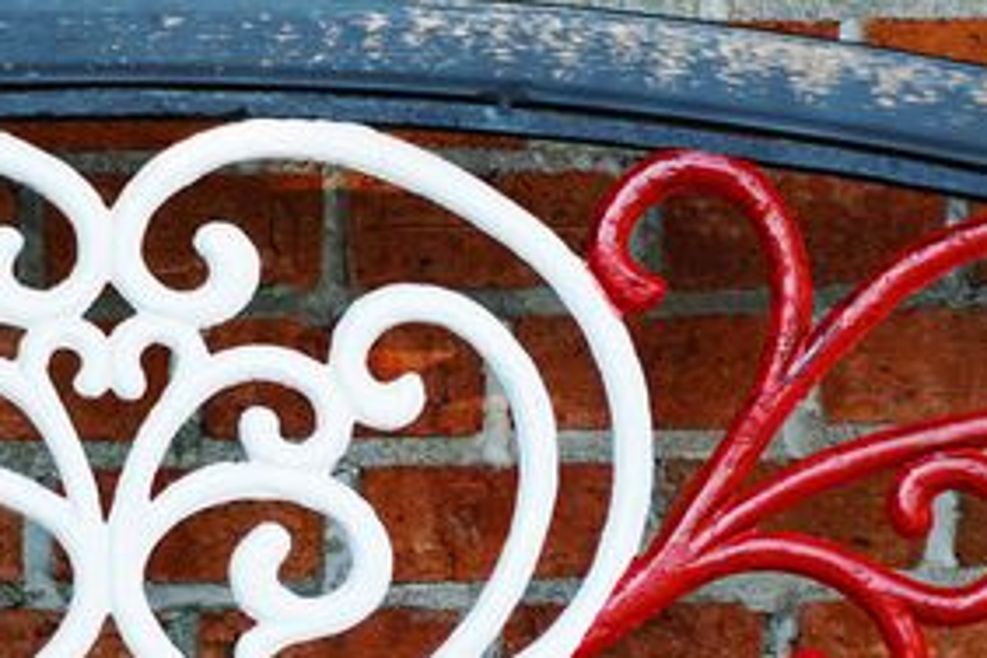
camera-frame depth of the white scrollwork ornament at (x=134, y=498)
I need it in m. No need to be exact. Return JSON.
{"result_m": 1.8}
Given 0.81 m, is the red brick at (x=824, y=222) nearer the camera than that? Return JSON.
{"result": false}
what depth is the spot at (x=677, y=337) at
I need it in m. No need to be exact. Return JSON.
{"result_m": 2.0}
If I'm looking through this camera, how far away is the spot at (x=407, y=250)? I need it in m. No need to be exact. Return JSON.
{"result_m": 2.0}
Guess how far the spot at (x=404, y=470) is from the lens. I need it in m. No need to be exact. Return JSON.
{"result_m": 2.0}
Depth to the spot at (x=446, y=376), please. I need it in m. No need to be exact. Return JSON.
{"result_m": 2.0}
